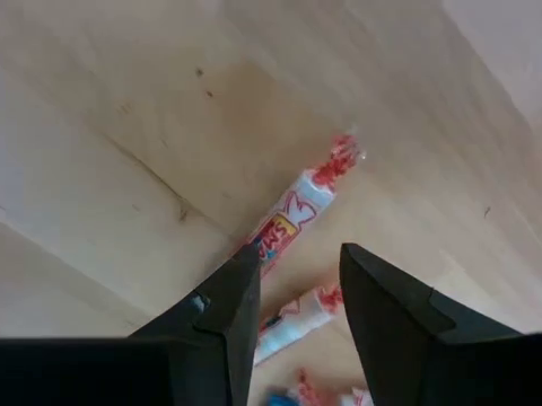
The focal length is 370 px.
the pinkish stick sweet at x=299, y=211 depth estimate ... 11 cm
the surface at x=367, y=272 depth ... 8 cm
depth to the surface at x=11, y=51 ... 10 cm
